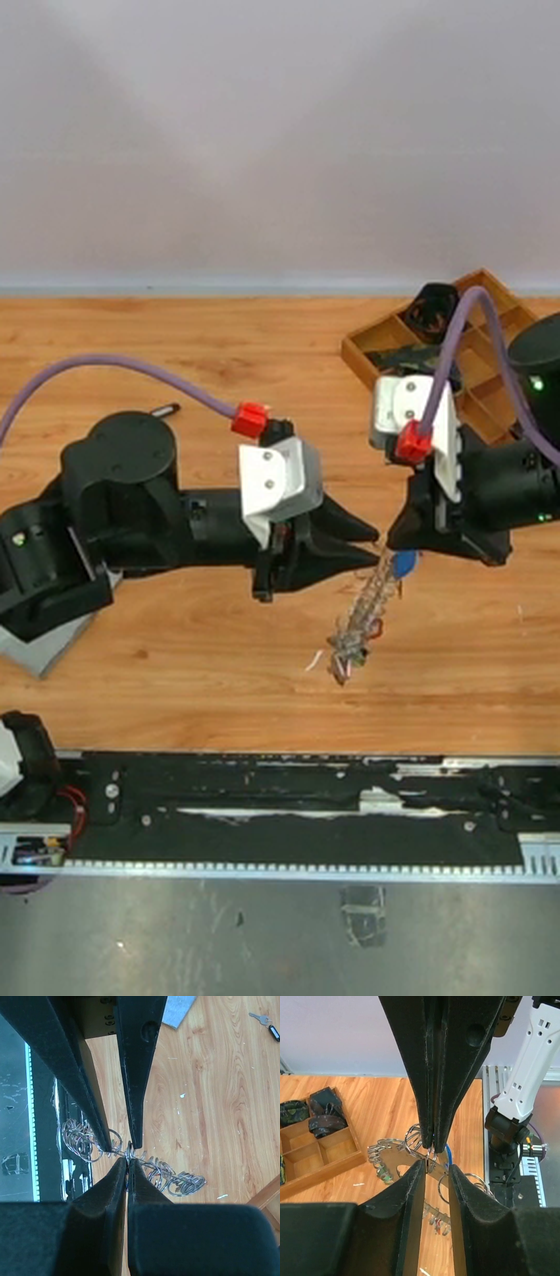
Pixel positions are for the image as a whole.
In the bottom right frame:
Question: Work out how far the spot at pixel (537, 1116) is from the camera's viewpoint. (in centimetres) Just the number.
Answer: 60.6

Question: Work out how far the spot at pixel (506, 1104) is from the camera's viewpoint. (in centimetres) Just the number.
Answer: 42.4

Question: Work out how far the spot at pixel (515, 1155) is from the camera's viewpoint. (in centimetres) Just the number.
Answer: 53.8

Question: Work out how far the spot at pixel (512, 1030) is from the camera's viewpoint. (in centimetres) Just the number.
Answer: 64.2

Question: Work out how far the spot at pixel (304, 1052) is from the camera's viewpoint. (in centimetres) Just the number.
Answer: 80.2

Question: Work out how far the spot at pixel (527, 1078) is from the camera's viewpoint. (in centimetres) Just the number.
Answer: 37.4

